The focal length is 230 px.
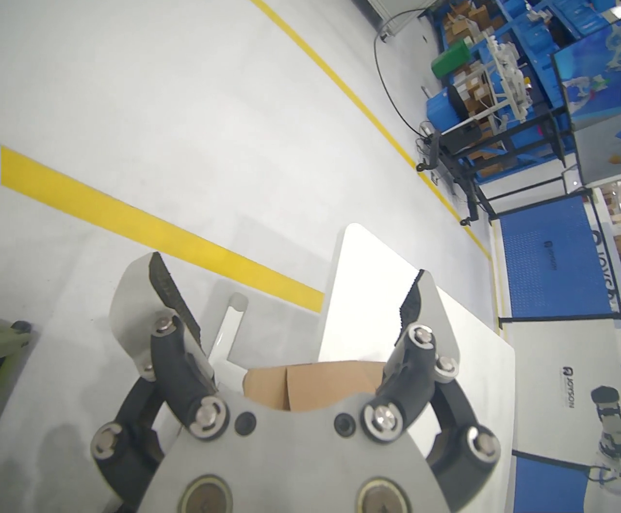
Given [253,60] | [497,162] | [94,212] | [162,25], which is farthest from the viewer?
[497,162]

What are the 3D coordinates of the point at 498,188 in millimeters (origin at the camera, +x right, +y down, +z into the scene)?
(2598, -930, 2869)

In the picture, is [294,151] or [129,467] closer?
[129,467]

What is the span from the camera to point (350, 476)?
47 mm

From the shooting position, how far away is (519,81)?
1.611 metres

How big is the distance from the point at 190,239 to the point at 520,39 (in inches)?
174.50

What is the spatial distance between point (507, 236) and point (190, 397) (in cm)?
428.8

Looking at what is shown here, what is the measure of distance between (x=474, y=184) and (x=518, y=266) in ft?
4.629

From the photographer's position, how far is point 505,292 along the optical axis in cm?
289.6

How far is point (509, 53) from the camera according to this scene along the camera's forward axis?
1655 millimetres

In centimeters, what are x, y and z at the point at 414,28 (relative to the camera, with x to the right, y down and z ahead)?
(171.1, -336.9, 311.5)

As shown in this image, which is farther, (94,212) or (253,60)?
(253,60)

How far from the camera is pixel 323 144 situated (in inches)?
52.31

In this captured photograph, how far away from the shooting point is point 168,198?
772mm

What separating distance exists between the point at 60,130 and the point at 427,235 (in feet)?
7.330

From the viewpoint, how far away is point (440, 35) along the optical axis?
385.4 centimetres

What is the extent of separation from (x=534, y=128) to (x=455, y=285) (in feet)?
5.349

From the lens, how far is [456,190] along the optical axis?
2.631 m

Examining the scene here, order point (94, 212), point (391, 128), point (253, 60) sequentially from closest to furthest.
point (94, 212), point (253, 60), point (391, 128)

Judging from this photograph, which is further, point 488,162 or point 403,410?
point 488,162

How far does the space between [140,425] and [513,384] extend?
1.157 metres

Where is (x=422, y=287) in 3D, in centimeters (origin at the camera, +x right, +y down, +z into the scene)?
(5.9, 1.3, 10.7)

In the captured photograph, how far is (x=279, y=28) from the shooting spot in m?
1.289
